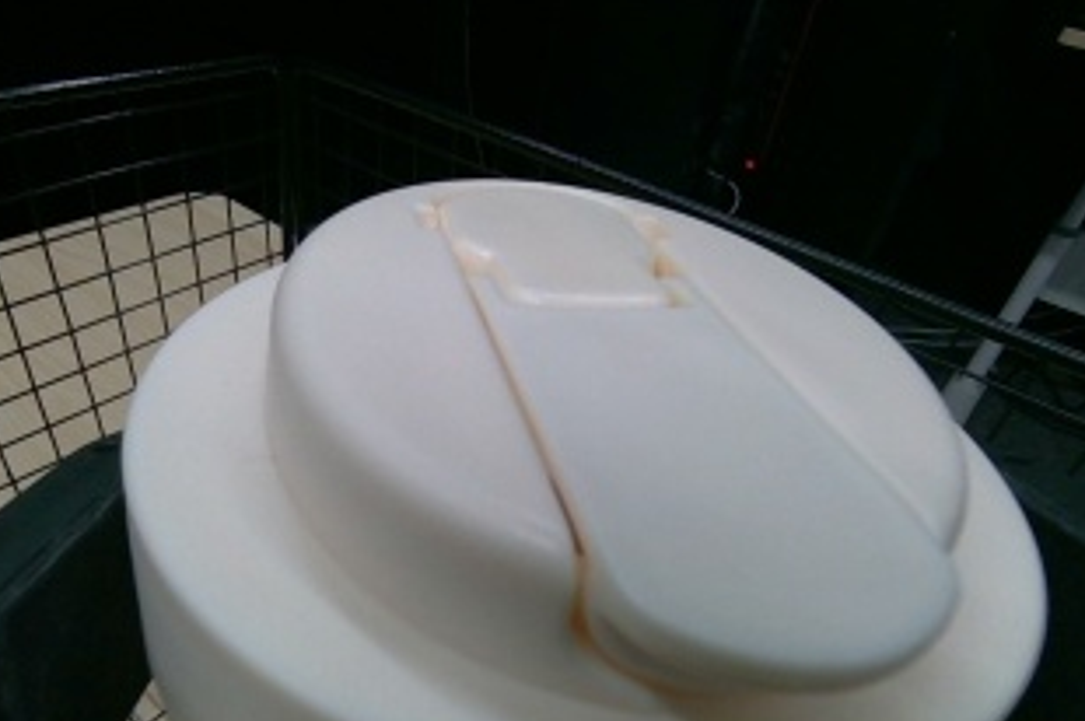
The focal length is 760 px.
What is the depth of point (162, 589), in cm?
6.0
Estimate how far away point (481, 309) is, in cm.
7.4
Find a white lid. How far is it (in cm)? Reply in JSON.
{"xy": [610, 484], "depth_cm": 5.8}
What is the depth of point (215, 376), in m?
0.077
